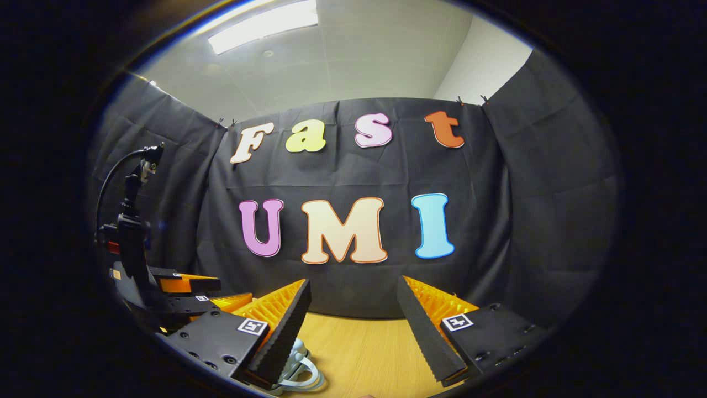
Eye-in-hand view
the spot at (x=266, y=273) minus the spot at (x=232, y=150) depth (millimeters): -210
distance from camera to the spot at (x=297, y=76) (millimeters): 1710
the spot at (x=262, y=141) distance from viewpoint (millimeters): 966
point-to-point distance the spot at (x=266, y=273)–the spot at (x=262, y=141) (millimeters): 894
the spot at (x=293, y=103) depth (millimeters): 2311
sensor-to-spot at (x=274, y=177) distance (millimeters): 874
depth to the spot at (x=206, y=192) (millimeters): 870
